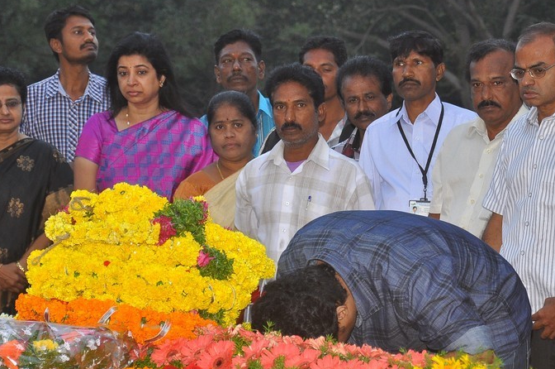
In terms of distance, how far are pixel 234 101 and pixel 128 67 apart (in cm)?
71

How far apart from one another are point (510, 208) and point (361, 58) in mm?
2192

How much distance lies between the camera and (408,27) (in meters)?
28.7

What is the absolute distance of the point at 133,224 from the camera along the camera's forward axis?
4283 mm

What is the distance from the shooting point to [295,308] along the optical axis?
3.55m

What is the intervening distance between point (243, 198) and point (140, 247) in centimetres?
154

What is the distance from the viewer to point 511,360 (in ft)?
12.4

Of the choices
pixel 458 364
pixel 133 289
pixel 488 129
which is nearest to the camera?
pixel 458 364

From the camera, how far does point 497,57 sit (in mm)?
5645

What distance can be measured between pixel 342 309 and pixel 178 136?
112 inches

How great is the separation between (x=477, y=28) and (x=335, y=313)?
24.7 meters

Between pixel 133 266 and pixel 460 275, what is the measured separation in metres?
1.46

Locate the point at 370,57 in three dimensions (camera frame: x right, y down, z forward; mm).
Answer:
(660, -900, 6993)

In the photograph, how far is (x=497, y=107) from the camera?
18.4 feet

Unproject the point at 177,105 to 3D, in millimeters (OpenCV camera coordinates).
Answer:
(-650, -516, 6491)

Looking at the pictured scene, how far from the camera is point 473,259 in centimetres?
377

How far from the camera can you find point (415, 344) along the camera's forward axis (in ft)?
12.9

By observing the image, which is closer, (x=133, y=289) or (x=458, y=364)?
(x=458, y=364)

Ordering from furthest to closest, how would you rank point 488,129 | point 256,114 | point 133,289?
point 256,114
point 488,129
point 133,289

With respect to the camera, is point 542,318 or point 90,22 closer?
point 542,318

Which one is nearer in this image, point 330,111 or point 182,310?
point 182,310

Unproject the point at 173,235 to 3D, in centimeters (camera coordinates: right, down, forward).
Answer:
(-46, 23, 443)

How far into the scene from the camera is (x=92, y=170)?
6263mm
